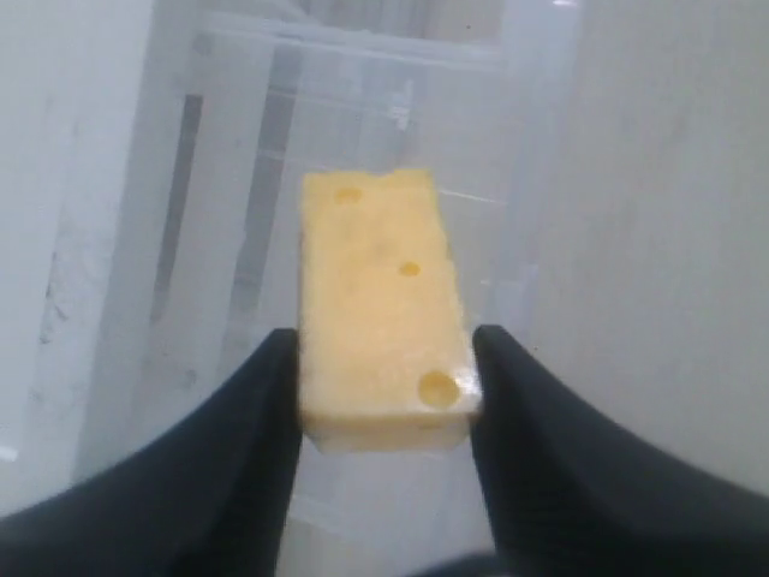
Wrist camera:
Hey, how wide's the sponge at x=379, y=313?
3.2 cm.
